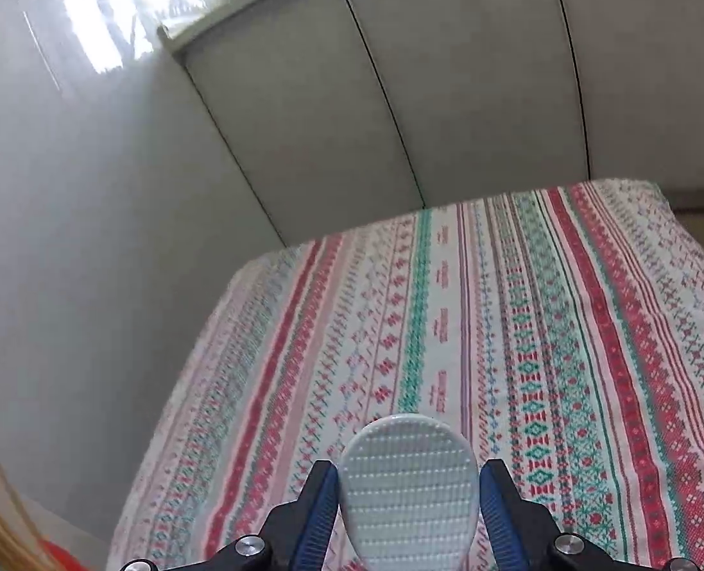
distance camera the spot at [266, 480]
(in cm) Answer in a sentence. The depth is 28.7 cm.
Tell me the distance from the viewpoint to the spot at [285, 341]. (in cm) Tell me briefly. Approximately 41.5 cm.
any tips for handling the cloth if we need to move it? Pinch it gently by an edge and lift slowly so it doesn't bunch up or drag anything with it.
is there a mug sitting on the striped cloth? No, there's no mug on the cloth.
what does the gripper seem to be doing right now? It seems to be holding or grasping a pale, rounded, dimpled object between its fingers.
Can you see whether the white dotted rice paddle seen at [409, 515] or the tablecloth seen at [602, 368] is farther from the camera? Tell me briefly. Farther: the tablecloth
